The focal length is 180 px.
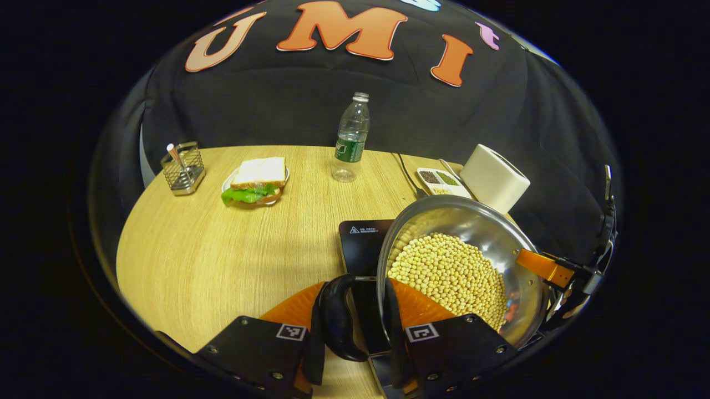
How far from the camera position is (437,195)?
214 mm

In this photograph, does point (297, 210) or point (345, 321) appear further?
point (297, 210)

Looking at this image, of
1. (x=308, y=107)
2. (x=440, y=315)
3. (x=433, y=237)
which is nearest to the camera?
(x=440, y=315)

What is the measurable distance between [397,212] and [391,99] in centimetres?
43.4

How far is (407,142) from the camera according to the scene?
626 mm

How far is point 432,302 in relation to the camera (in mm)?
95

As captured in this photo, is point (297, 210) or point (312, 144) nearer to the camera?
point (297, 210)

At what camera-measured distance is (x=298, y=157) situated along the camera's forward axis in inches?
18.41

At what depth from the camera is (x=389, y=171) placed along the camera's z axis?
0.490 meters

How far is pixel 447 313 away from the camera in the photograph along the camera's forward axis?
7.8cm

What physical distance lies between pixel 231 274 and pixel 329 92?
59.4 centimetres

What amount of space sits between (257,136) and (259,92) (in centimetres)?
18.8

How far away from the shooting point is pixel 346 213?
33.8cm

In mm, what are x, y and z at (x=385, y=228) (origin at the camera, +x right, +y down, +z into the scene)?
(44, 42, 248)

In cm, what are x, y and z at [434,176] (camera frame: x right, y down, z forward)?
(23.1, -8.4, 47.5)

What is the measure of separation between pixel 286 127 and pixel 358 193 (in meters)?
0.392

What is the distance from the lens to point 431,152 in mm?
669

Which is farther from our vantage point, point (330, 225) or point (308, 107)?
point (308, 107)

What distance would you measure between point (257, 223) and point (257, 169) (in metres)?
0.128

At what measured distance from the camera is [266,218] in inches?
11.41

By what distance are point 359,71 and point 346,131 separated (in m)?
0.320

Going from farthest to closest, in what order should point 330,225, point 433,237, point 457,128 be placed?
point 457,128 → point 330,225 → point 433,237

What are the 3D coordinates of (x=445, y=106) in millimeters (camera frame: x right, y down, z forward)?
(340, -407, 511)
